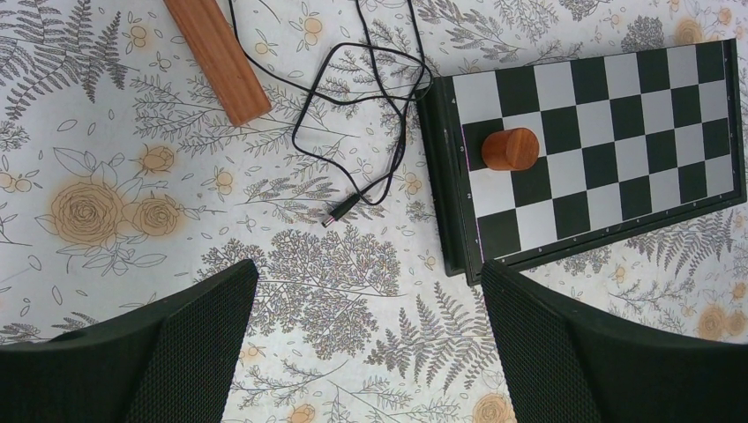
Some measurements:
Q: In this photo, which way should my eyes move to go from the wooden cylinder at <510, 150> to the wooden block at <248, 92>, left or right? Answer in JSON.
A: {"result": "left"}
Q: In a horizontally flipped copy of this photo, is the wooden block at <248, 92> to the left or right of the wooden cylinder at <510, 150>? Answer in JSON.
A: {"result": "right"}
